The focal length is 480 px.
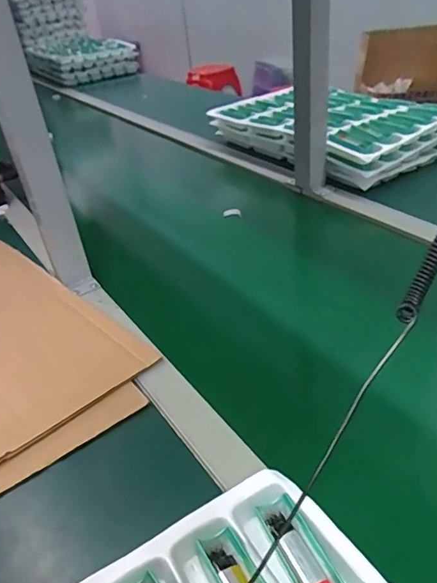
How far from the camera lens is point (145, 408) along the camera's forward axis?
18.23 inches

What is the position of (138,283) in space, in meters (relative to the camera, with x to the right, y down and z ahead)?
(-0.212, -0.021, 1.289)

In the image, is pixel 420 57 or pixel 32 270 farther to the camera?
pixel 420 57

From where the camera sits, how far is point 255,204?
1137mm

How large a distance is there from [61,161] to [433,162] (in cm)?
169.9

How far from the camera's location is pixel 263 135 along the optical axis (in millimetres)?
974

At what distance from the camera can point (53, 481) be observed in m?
0.407

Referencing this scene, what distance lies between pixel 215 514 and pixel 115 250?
36.70 inches

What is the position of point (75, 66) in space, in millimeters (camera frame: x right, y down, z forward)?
(-505, -795, 1755)

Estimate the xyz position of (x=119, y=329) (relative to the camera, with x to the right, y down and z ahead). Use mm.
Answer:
(-125, 49, 618)

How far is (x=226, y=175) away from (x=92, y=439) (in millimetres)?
827

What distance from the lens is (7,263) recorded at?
2.267 ft

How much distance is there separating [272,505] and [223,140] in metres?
0.895

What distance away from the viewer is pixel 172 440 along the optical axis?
16.92 inches

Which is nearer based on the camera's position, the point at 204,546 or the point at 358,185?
the point at 204,546

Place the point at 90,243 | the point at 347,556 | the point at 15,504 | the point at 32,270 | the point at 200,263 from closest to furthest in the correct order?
the point at 347,556 < the point at 15,504 < the point at 32,270 < the point at 90,243 < the point at 200,263

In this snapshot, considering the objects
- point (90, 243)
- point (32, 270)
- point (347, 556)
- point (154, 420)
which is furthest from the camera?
point (90, 243)

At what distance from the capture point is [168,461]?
1.354ft

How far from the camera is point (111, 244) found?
1196 mm

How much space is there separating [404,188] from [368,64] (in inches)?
52.64

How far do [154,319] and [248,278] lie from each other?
275 mm

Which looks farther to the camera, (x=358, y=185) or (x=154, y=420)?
(x=358, y=185)

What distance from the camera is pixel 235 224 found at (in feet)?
4.036
